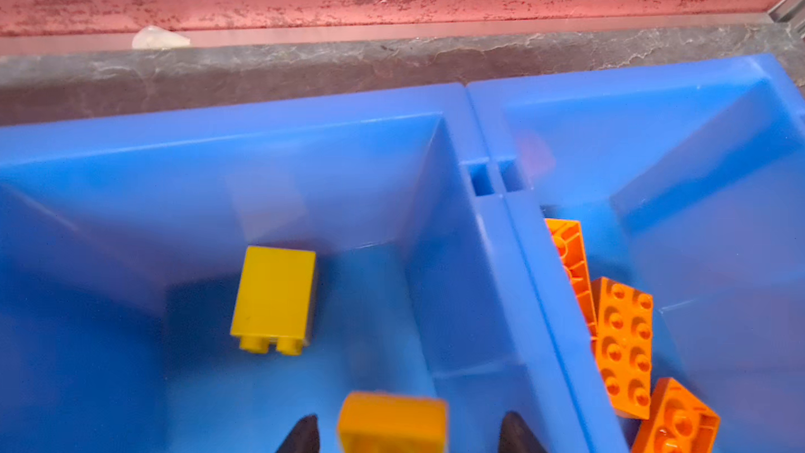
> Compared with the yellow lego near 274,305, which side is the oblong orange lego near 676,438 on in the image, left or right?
right
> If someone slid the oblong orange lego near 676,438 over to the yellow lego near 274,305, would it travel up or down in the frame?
up
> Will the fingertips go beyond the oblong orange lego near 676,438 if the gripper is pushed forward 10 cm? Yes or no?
yes
